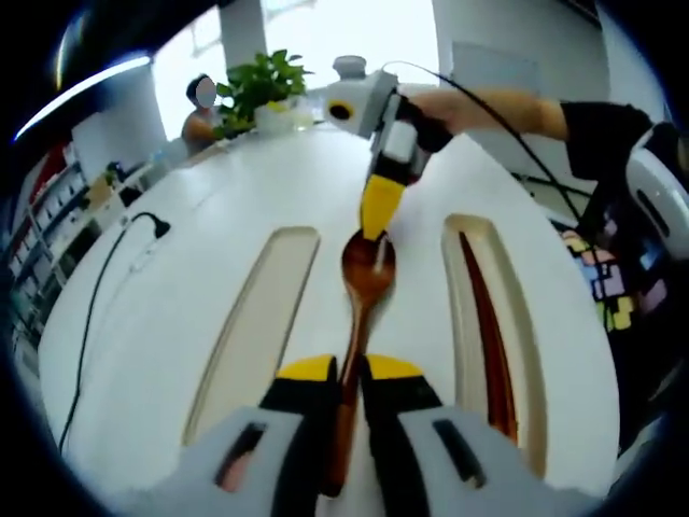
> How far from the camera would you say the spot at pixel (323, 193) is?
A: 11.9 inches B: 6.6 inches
A
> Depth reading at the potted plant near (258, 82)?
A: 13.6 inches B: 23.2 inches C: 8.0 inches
B
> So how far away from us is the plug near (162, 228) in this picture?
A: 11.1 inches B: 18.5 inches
A
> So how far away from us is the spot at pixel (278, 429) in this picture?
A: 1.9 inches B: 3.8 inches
A
